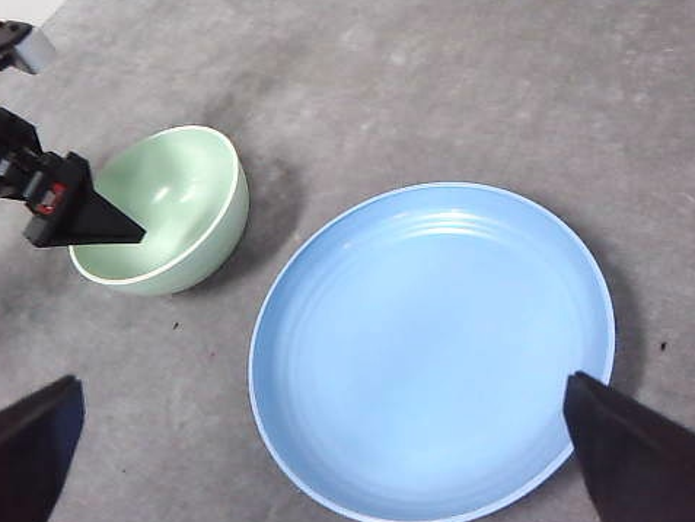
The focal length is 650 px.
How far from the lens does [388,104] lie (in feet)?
1.63

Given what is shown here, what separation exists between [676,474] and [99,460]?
1.292ft

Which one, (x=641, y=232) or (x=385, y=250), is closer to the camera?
(x=641, y=232)

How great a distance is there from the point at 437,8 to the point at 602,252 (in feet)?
0.89

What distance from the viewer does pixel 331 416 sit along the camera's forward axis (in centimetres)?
36.7

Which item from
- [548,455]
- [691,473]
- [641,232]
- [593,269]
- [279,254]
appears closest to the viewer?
[691,473]

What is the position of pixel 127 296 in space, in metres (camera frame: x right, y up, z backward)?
(-0.164, -0.027, -0.485)

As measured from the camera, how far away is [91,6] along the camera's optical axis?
778mm

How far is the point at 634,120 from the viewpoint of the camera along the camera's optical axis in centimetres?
40.8

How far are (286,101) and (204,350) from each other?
0.743 feet

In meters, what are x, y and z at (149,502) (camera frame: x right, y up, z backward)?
(-0.116, -0.141, -0.387)

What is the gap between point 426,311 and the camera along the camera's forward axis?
383 millimetres

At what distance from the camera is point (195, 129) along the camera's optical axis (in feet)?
1.60

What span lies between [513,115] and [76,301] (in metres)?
0.35

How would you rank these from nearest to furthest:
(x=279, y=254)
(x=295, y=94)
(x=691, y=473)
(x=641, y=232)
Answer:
(x=691, y=473) → (x=641, y=232) → (x=279, y=254) → (x=295, y=94)

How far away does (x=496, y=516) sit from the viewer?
0.32 meters

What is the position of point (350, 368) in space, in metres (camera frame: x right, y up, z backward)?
(0.002, -0.062, -0.380)

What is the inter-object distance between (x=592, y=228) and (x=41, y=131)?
21.40 inches

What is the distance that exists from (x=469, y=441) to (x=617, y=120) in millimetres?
221

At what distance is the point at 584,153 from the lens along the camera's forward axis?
1.340 ft

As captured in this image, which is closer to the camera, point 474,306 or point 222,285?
point 474,306

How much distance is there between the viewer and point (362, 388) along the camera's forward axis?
14.60 inches

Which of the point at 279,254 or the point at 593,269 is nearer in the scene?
the point at 593,269
